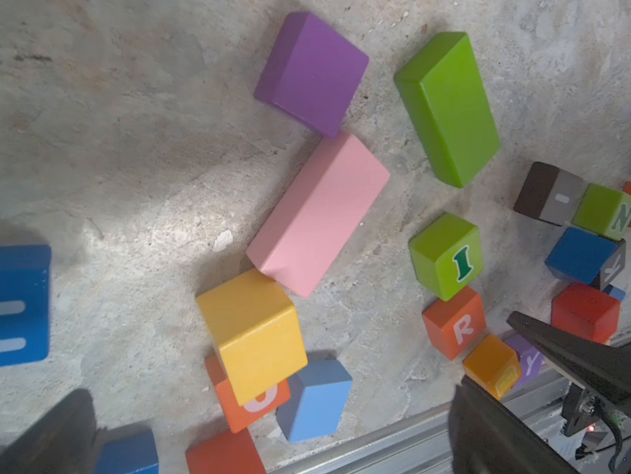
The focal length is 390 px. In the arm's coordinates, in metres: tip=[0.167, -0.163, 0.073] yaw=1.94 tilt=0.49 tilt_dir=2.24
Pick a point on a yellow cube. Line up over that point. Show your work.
Yellow cube: at (250, 315)
Spot straight below the gripper: (200, 271)
Gap right in the image ≈ 0.010 m
Gap up in the image ≈ -0.006 m
Image right, in the arm's axes = (cos(yaw), sin(yaw)) = (cos(1.94), sin(1.94)) = (-0.361, 0.933)
Image up, in the arm's axes = (-sin(yaw), cos(yaw)) = (-0.933, -0.361)
Move = gap right × image right + gap up × image up = 0.010 × (-0.361, 0.933) + (-0.006) × (-0.933, -0.361) = (0.002, 0.011) m
New position = tip + move = (0.167, -0.163) + (0.002, 0.011) = (0.169, -0.152) m
Distance to move = √(0.002² + 0.011²) = 0.011 m
Lined up already (within 0.02 m)? 0.011 < 0.02, so yes
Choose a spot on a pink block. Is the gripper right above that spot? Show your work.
Pink block: at (323, 206)
Spot straight below the gripper: (200, 271)
Gap right in the image ≈ 0.044 m
Gap up in the image ≈ 0.023 m
Image right, in the arm's axes = (cos(yaw), sin(yaw)) = (cos(1.94), sin(1.94)) = (-0.361, 0.933)
Image up, in the arm's axes = (-sin(yaw), cos(yaw)) = (-0.933, -0.361)
Move = gap right × image right + gap up × image up = 0.044 × (-0.361, 0.933) + 0.023 × (-0.933, -0.361) = (-0.037, 0.033) m
New position = tip + move = (0.167, -0.163) + (-0.037, 0.033) = (0.130, -0.130) m
Distance to move = √((-0.037)² + 0.033²) = 0.050 m
Lined up (within 0.02 m)? 0.050 ≥ 0.02, so no
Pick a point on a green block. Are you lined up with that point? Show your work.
Green block: at (439, 83)
Spot straight below the gripper: (200, 271)
Gap right in the image ≈ 0.095 m
Gap up in the image ≈ 0.063 m
Image right, in the arm's axes = (cos(yaw), sin(yaw)) = (cos(1.94), sin(1.94)) = (-0.361, 0.933)
Image up, in the arm's axes = (-sin(yaw), cos(yaw)) = (-0.933, -0.361)
Move = gap right × image right + gap up × image up = 0.095 × (-0.361, 0.933) + 0.063 × (-0.933, -0.361) = (-0.093, 0.066) m
New position = tip + move = (0.167, -0.163) + (-0.093, 0.066) = (0.074, -0.097) m
Distance to move = √((-0.093)² + 0.066²) = 0.114 m
Lined up (within 0.02 m)? 0.114 ≥ 0.02, so no
